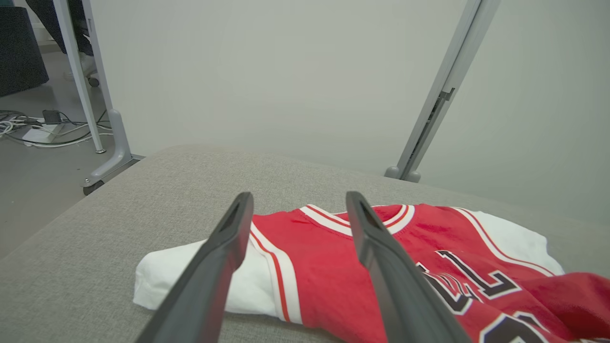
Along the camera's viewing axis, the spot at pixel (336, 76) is 63.0 cm out.
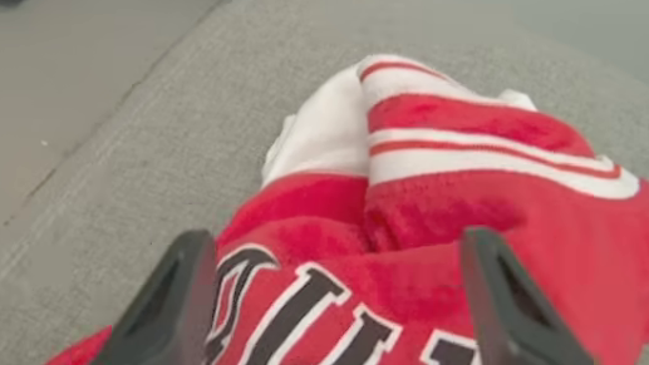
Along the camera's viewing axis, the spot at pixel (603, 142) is 28.4 cm out.
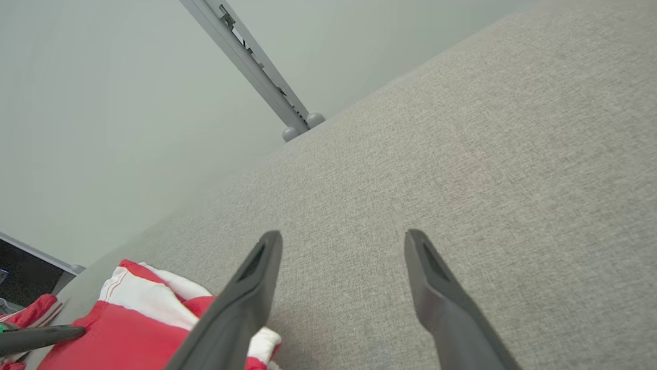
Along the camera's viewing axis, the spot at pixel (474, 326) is 6.4 cm out.
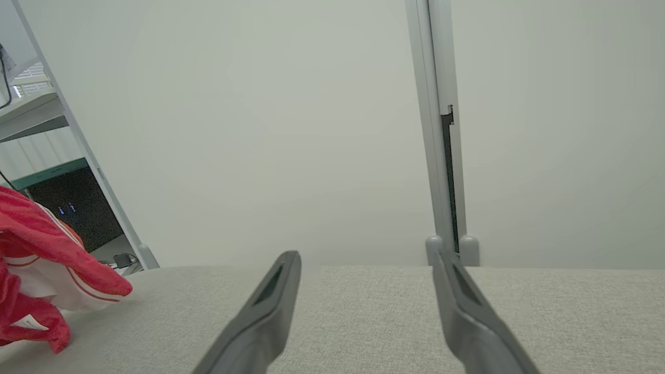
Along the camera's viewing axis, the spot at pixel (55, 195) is 167.1 cm out.
